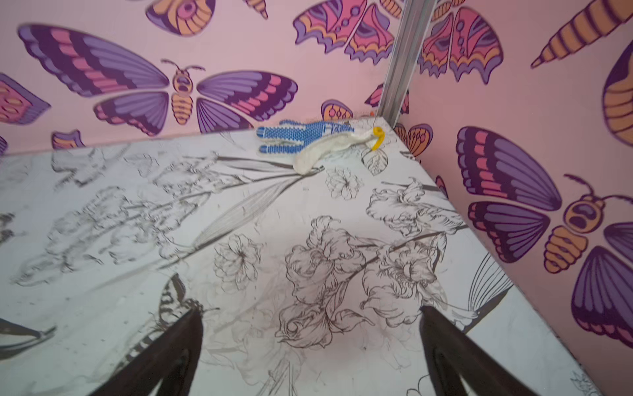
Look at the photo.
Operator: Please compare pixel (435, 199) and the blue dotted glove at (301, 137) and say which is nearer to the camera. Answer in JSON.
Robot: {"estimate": "pixel (435, 199)"}
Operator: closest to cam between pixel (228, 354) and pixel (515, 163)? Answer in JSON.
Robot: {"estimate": "pixel (228, 354)"}
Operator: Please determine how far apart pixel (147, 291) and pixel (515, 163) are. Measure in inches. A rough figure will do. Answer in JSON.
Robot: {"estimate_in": 17}
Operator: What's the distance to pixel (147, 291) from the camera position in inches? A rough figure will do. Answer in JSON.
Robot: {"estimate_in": 9}
